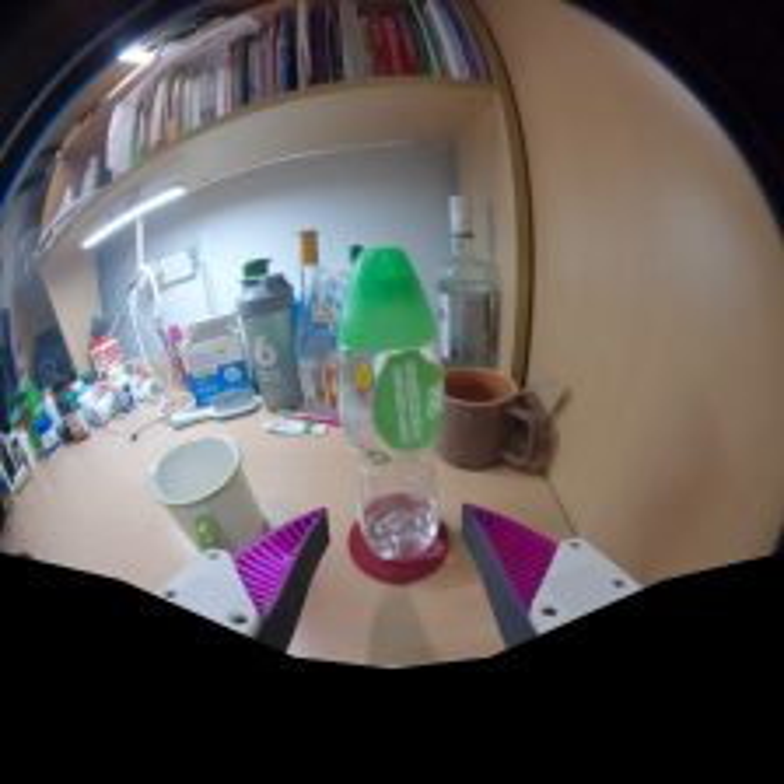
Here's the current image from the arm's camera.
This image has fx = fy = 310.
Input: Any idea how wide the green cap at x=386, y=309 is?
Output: 4.0 centimeters
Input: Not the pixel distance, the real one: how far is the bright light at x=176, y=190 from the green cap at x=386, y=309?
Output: 48.0 centimeters
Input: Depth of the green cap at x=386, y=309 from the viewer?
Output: 14.9 centimeters
